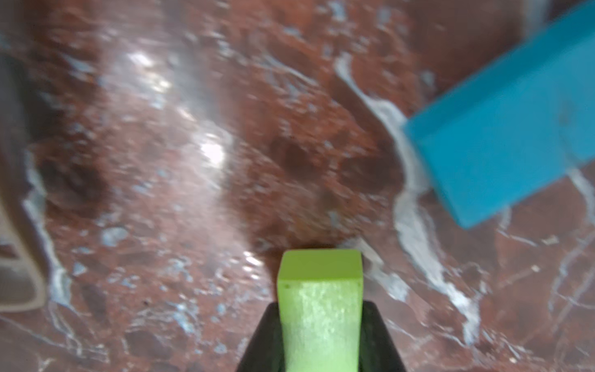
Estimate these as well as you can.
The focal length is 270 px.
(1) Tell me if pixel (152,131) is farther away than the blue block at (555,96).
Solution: Yes
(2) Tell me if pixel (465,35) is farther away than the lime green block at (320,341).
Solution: No
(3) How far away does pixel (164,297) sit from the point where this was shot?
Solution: 10.5 cm
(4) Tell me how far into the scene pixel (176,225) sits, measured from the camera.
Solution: 9.0 cm
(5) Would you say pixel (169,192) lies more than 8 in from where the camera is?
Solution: No
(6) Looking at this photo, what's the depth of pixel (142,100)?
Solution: 7.2 cm
